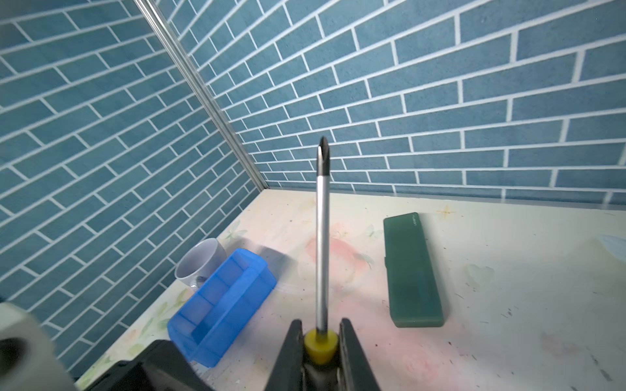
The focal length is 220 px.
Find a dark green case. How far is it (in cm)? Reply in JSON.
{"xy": [414, 295], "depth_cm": 32.6}
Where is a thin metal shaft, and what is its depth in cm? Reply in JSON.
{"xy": [322, 276], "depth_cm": 9.0}
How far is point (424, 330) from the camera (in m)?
0.310
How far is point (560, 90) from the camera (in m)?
0.292
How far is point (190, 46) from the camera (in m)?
0.641
